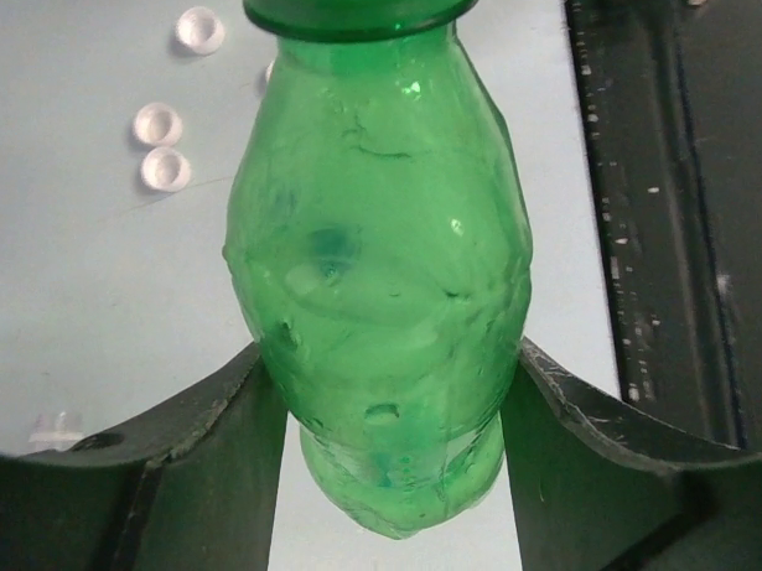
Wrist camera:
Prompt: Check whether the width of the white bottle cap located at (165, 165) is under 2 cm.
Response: nope

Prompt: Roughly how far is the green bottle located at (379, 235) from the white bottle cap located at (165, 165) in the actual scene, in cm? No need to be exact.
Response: It comes to 36 cm.

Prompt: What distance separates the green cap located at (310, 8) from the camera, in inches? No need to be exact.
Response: About 3 in.

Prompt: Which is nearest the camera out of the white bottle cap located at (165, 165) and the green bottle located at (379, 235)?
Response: Looks like the green bottle.

